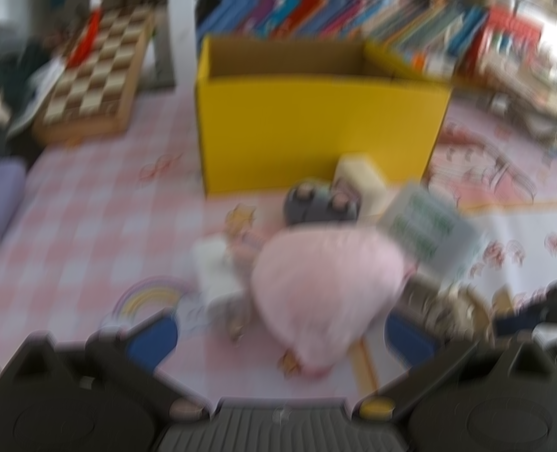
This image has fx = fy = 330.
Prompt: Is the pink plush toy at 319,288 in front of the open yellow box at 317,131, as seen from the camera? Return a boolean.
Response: true

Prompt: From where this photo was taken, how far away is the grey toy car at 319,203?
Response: 25.4 centimeters from the camera.

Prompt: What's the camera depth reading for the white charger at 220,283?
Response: It's roughly 19.0 centimeters from the lens.

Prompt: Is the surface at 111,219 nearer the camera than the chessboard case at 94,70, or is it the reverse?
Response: The nearer one is the surface at 111,219.

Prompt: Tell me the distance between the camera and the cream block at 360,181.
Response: Around 27.6 centimeters.

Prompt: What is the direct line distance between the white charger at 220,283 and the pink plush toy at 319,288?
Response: Looks like 6.2 centimeters.

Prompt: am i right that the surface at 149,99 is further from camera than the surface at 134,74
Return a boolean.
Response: true

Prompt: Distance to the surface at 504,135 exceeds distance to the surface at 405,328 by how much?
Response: The surface at 504,135 is 38.0 centimeters farther back.

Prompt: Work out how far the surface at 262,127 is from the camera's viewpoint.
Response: Roughly 26.8 centimeters from the viewpoint.

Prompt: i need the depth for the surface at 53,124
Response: It's 35.5 centimeters away.

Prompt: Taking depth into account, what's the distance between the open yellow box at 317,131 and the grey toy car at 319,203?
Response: About 7.1 centimeters, straight-line.

